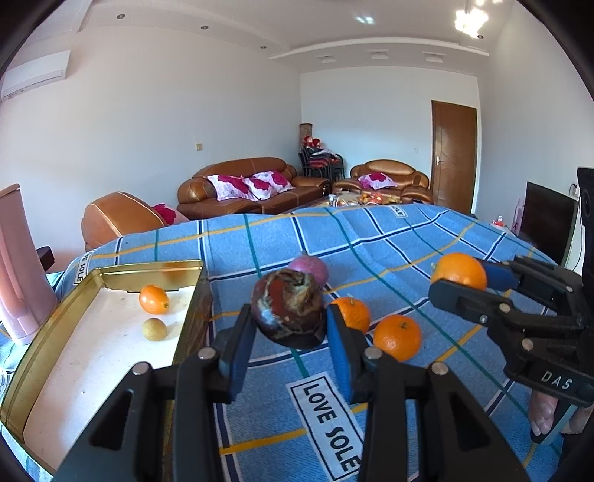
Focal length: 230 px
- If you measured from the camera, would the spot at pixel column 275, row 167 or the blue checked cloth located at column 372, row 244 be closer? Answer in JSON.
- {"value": "blue checked cloth located at column 372, row 244"}
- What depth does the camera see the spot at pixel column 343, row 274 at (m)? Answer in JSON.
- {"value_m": 0.32}
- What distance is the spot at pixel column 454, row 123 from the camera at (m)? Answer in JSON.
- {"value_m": 2.70}
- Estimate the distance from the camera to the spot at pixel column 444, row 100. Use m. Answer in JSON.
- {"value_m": 2.59}
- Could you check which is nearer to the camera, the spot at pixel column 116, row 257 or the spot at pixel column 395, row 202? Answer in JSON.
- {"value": "spot at pixel column 116, row 257"}
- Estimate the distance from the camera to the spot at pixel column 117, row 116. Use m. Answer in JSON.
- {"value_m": 1.48}
